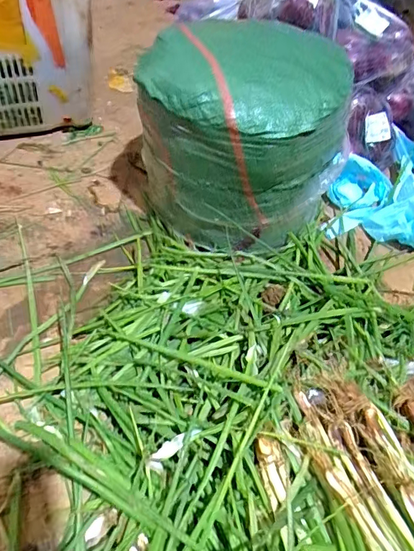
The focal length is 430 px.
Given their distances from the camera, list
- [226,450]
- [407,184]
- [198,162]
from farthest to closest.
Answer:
[407,184] > [198,162] > [226,450]

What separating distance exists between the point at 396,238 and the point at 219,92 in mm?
401

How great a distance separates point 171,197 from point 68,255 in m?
0.18

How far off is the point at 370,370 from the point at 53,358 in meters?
0.39

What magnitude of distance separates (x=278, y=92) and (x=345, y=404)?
1.246 feet

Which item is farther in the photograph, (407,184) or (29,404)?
(407,184)

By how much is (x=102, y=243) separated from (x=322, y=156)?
35.0 centimetres

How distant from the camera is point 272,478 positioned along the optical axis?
43.4 cm

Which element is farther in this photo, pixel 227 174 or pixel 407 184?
pixel 407 184

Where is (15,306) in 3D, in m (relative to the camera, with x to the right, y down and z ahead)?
(-0.261, 0.043, 0.586)

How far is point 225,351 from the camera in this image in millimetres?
515

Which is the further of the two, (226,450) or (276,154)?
(276,154)

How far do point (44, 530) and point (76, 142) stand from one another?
65.3 cm

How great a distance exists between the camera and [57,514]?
0.44m

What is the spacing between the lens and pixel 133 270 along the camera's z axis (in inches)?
24.79

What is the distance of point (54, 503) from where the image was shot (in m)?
0.45

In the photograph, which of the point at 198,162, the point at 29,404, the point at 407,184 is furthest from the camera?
the point at 407,184

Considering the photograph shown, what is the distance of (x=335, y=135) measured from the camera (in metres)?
0.59

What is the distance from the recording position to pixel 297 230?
2.261 ft

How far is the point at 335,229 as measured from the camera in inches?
29.16

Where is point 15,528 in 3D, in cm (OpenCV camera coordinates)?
(-19.0, 25.2, 42.8)

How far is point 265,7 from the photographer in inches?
30.33

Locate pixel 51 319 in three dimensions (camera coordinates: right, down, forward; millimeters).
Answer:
(-207, 59, 575)
